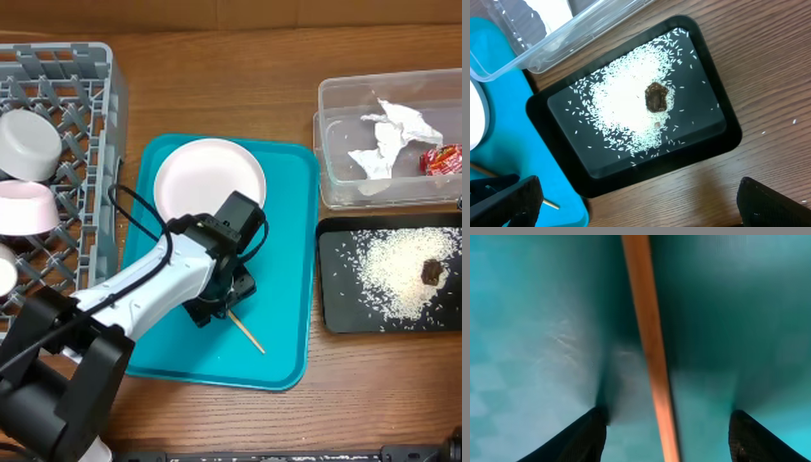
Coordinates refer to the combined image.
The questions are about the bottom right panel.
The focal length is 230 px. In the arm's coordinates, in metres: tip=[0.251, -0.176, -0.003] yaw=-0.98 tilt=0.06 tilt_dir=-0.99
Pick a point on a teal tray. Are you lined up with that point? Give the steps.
Teal tray: pixel (796, 315)
Where the gripper would land: (666, 416)
Error right in the picture ≈ 0.045 m
Error up in the picture ≈ 0.043 m
Picture right, in the arm's axes = (cos(yaw), sin(yaw)) = (cos(-0.98), sin(-0.98)) = (0.557, -0.830)
Picture up, in the arm's axes = (-sin(yaw), cos(yaw)) = (0.830, 0.557)
Move = error right × picture right + error up × picture up = 0.045 × (0.557, -0.830) + 0.043 × (0.830, 0.557) = (0.061, -0.013) m
Goal = tip + move = (0.251, -0.176) + (0.061, -0.013) = (0.312, -0.189) m
Distance to move = √(0.061² + (-0.013)²) = 0.062 m
Lined up (within 0.02 m)? 0.062 ≥ 0.02, so no
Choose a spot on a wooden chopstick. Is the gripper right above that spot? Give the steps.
Wooden chopstick: pixel (654, 351)
Where the gripper would land: (666, 416)
Error right in the picture ≈ -0.004 m
Error up in the picture ≈ 0.030 m
Picture right, in the arm's axes = (cos(yaw), sin(yaw)) = (cos(-0.98), sin(-0.98)) = (0.557, -0.830)
Picture up, in the arm's axes = (-sin(yaw), cos(yaw)) = (0.830, 0.557)
Move = error right × picture right + error up × picture up = -0.004 × (0.557, -0.830) + 0.030 × (0.830, 0.557) = (0.023, 0.020) m
Goal = tip + move = (0.251, -0.176) + (0.023, 0.020) = (0.274, -0.156) m
Distance to move = √(0.023² + 0.020²) = 0.030 m
Lined up (within 0.02 m)? 0.030 ≥ 0.02, so no
